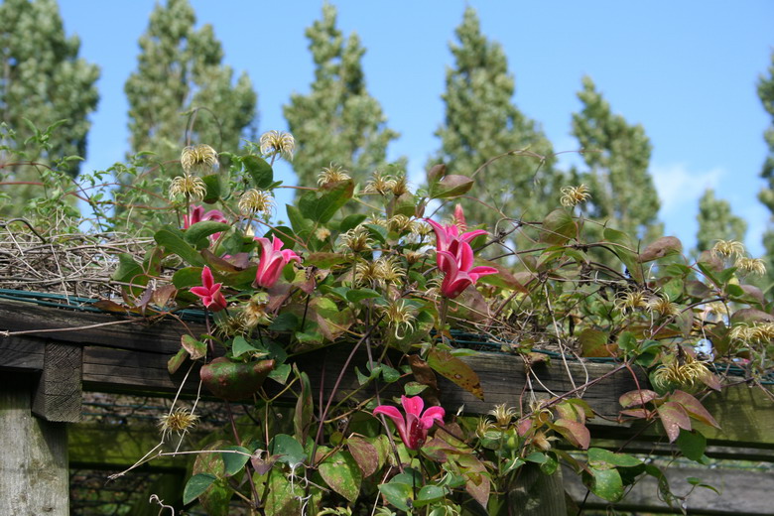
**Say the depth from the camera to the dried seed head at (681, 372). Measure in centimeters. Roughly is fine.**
125

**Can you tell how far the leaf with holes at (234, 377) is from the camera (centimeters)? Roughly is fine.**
113

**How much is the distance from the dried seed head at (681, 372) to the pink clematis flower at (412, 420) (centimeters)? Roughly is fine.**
30

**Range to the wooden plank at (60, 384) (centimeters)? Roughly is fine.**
112

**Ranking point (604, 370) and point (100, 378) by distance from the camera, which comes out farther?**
point (604, 370)

